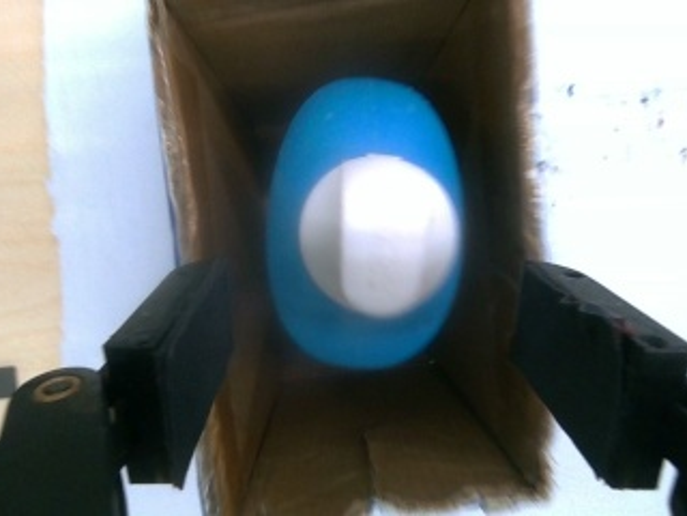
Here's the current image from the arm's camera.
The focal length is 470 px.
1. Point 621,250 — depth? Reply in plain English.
29.7 centimeters, roughly.
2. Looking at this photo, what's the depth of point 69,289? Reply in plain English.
I'd estimate 29.4 centimeters.
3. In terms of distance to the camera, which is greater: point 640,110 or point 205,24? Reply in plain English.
Point 640,110, I'd say.
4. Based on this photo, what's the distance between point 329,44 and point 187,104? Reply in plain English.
Estimated: 6.2 centimeters.
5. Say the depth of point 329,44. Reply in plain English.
It's 16.9 centimeters away.
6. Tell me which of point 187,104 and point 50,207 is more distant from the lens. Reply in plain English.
It's point 50,207.
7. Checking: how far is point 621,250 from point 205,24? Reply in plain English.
About 27.5 centimeters, straight-line.
